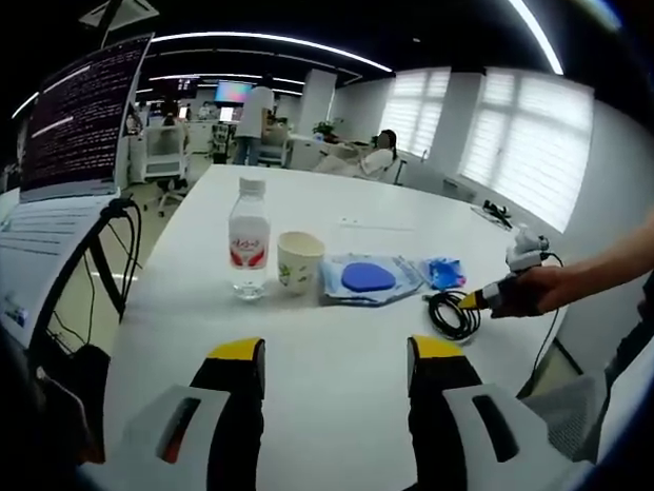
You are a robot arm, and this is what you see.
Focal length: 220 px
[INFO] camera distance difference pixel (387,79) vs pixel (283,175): 3.1 m
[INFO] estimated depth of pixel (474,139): 2.3 m
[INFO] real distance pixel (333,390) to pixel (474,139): 3.4 m
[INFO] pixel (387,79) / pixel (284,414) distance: 5.8 m
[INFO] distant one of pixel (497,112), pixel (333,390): pixel (497,112)
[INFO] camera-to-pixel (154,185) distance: 2.4 m
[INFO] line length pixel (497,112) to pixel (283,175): 3.0 m
